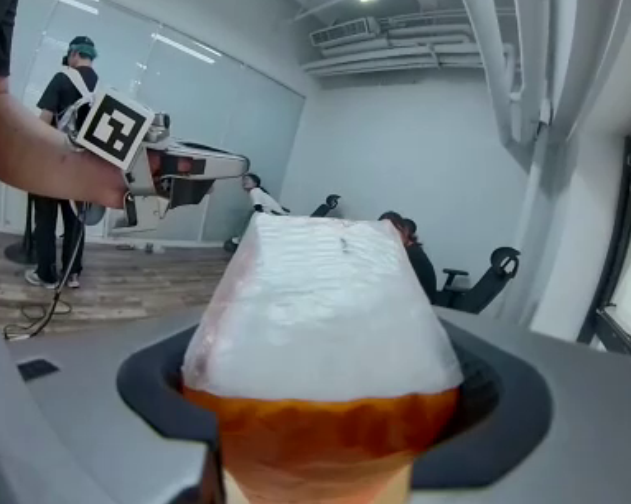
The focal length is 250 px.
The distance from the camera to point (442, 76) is 2.06 m.
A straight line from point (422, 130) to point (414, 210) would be 0.88 m long.
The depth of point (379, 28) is 1.90 m.
